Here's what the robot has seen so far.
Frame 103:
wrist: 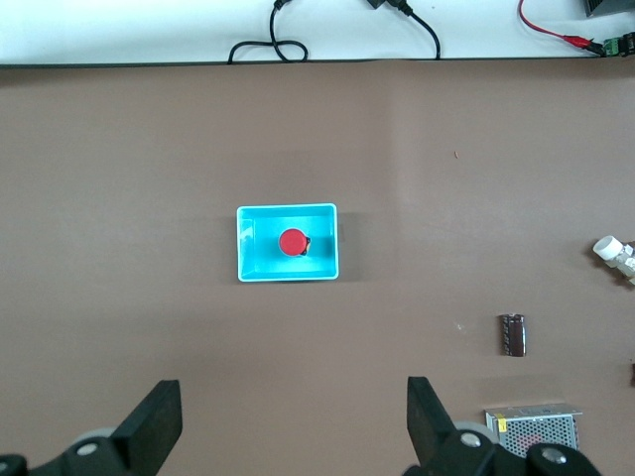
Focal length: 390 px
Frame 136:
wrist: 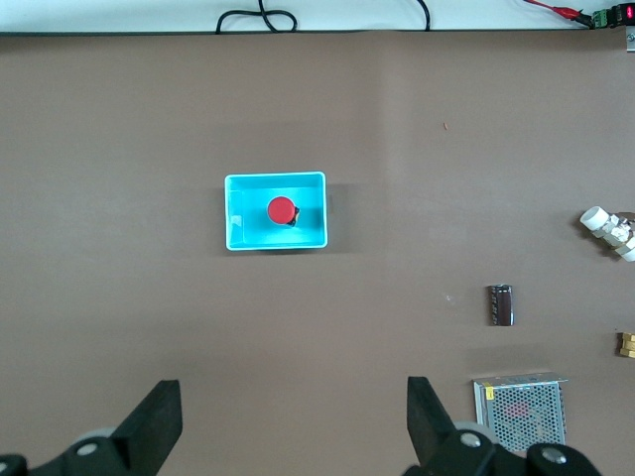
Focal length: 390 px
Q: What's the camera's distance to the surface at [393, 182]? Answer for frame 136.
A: The surface at [393, 182] sits about 61.8 centimetres away.
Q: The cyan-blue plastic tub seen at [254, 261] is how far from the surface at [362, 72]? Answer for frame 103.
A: That's roughly 35.7 centimetres.
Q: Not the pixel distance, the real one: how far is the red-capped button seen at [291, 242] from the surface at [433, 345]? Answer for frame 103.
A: 28.0 centimetres or so.
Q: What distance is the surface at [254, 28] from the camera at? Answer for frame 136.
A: Depth: 63.1 centimetres.
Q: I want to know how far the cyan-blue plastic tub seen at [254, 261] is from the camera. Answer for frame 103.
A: Its depth is about 61.6 centimetres.
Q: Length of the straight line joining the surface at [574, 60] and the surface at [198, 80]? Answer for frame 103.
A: Roughly 61.8 centimetres.
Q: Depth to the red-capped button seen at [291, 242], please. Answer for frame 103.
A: The depth is 53.9 centimetres.
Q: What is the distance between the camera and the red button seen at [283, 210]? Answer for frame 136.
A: It's roughly 53.7 centimetres from the lens.
